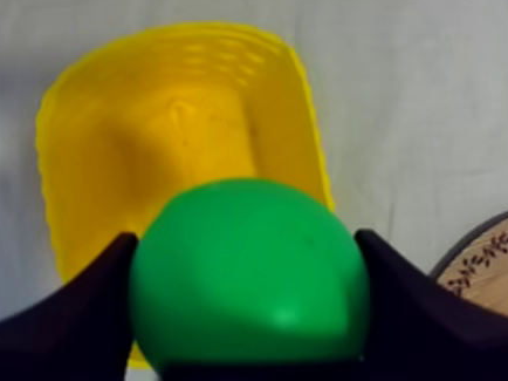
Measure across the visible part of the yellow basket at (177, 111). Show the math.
Actual size ~ 18.9 cm
Opposite edges: (41, 173), (310, 99)
Size in the image = sqrt((310 - 41)**2 + (173 - 99)**2) = 279 px
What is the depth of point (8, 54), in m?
0.419
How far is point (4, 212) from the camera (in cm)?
40.8
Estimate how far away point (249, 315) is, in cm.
9.5
